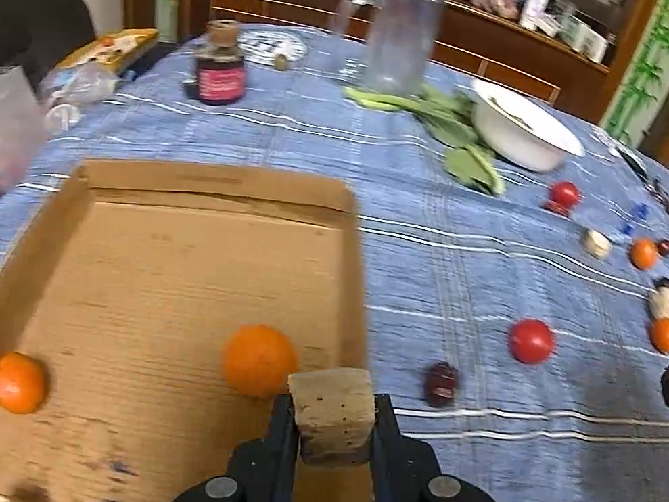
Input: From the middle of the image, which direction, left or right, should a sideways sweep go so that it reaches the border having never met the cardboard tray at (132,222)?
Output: Right
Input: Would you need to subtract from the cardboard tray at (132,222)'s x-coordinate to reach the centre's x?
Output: No
